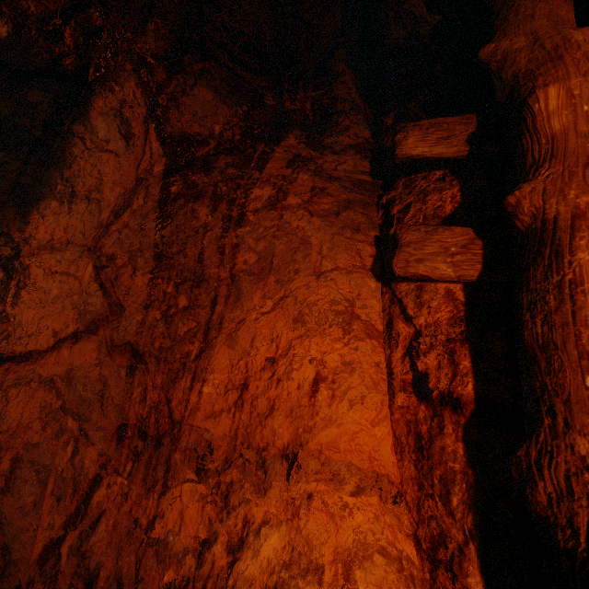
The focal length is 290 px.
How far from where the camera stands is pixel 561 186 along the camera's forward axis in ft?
2.84

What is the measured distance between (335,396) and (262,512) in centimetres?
55

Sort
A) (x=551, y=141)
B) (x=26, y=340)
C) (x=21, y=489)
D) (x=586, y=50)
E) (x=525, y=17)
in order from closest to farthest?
(x=551, y=141), (x=586, y=50), (x=525, y=17), (x=21, y=489), (x=26, y=340)

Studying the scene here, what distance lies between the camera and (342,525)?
1028 mm

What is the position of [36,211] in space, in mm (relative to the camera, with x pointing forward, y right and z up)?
(2637, -2311, 746)

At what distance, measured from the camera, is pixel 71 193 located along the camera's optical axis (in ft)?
8.73

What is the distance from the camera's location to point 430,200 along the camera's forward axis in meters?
1.63

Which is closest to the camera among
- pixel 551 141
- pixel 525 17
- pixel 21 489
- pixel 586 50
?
pixel 551 141

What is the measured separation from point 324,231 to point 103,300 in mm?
1657

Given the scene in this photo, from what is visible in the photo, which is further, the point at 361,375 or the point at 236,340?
the point at 236,340

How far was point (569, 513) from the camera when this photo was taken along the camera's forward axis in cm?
64

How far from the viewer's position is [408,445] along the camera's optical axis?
3.79ft

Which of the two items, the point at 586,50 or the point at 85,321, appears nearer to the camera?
the point at 586,50

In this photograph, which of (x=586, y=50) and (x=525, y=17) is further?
(x=525, y=17)

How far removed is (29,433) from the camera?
2.04 metres

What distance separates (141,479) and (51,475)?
0.80 m

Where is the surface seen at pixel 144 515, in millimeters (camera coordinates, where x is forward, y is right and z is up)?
(1492, -762, -1121)

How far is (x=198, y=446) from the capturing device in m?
1.48

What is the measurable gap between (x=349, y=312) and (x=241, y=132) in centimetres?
177

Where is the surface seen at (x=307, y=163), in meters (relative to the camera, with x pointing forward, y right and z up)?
(2.15, 0.10, 0.96)

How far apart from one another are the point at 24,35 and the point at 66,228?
1.41m

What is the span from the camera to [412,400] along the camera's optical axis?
46.9 inches

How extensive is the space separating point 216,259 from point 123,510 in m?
1.50
